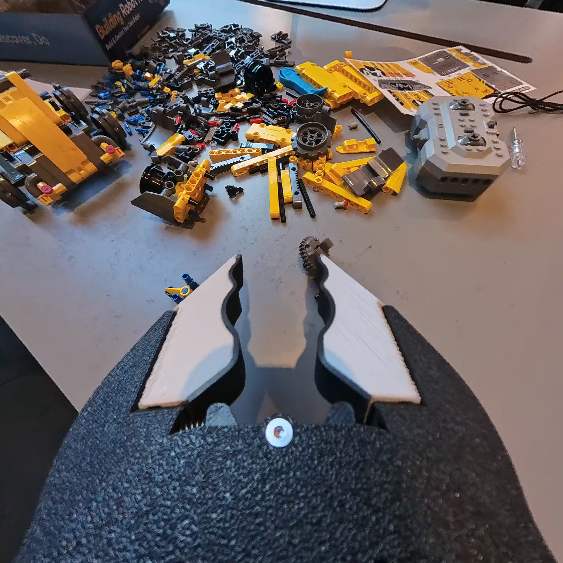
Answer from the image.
Q: Measure the straight-line distance from the point at <327, 403> to the point at <136, 315>. Use m.
A: 0.151
Q: Distance of the point at <200, 309> from the lens? Use m.
A: 0.093
Q: Depth estimate for the point at <327, 403>, please. Use m.
A: 0.147
Q: Does the point at <23, 155> or the point at <493, 298> sit farther from the camera?
A: point at <23, 155>
Q: Say the depth of the point at <126, 185>. Use m.
A: 0.243
Q: From the camera, how far is the point at <136, 315>? Use m.
A: 0.180
